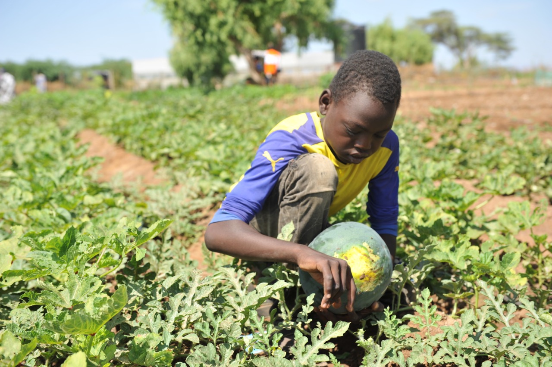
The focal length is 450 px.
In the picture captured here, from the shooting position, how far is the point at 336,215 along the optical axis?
291 cm

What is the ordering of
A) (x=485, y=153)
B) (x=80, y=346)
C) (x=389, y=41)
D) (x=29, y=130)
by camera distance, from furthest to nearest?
(x=389, y=41)
(x=29, y=130)
(x=485, y=153)
(x=80, y=346)

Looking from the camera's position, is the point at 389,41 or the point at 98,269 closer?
the point at 98,269

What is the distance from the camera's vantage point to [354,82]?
2.04 meters

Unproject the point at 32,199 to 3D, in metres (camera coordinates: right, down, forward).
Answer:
(-1.69, 0.11, 3.16)

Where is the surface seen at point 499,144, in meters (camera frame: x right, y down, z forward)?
(2.75, -0.48, 5.61)

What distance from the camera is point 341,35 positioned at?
28391 millimetres

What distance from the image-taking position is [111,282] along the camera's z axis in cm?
275

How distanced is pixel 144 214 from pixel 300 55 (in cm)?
2564

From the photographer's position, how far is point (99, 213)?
10.3 ft

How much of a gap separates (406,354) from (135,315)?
1233mm

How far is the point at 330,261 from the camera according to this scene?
171 centimetres

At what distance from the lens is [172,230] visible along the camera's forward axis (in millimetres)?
3459

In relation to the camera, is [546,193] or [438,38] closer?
[546,193]

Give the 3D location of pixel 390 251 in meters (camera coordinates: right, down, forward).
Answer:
(0.62, 0.37, 2.47)

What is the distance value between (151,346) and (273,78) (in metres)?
26.0

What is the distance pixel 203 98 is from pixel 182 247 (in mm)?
11278

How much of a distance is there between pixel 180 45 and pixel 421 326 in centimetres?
3083

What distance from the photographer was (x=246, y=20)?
24938 mm

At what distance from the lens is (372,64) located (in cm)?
203

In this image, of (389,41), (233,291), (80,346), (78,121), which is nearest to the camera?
(80,346)

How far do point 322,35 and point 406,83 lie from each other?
6.64 m

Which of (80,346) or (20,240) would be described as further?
(20,240)
